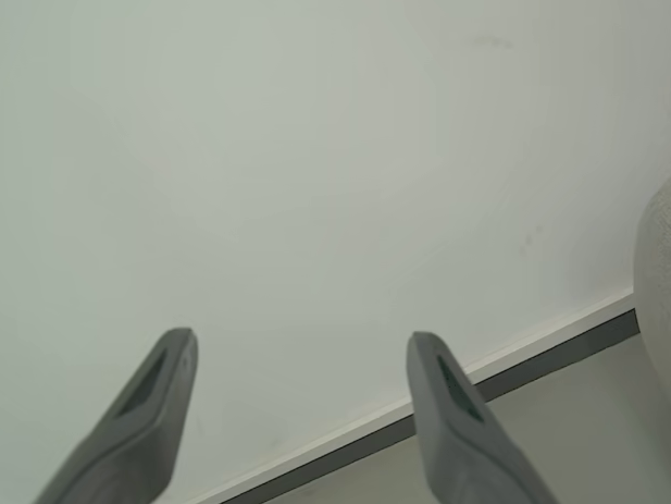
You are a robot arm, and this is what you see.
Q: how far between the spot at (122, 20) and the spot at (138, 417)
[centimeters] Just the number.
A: 59.3
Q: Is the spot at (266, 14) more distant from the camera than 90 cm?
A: no
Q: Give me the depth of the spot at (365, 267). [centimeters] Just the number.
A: 69.4
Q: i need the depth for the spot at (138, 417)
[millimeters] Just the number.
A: 80
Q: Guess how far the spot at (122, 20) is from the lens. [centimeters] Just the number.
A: 57.2
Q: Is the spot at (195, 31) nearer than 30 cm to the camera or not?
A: no
